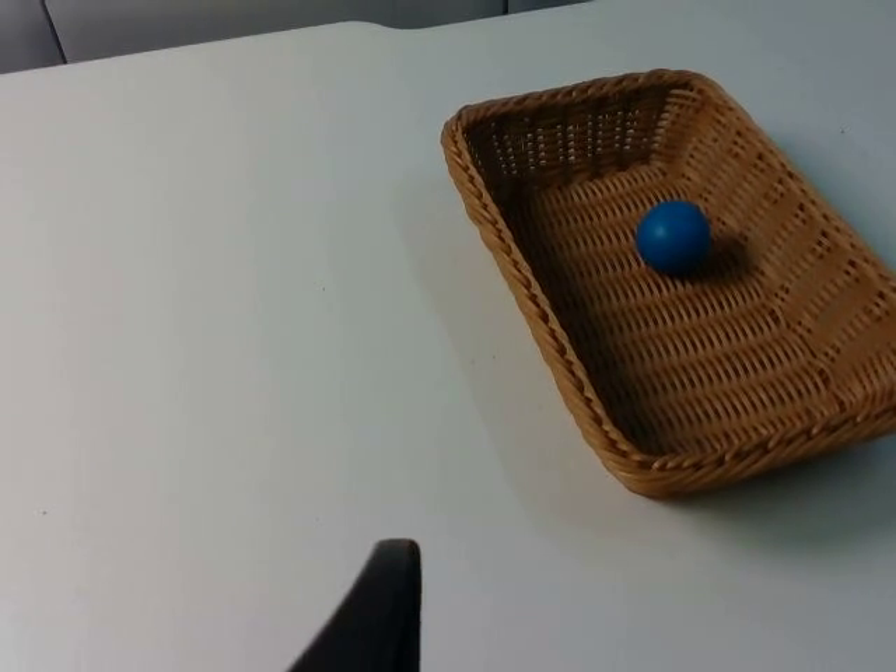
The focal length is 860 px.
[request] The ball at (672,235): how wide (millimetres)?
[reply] around 44 millimetres
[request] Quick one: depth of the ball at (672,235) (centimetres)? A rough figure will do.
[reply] around 51 centimetres
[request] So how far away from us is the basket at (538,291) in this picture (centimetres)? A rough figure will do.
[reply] around 46 centimetres
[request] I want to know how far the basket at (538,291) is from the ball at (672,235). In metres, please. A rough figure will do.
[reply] around 0.11 metres
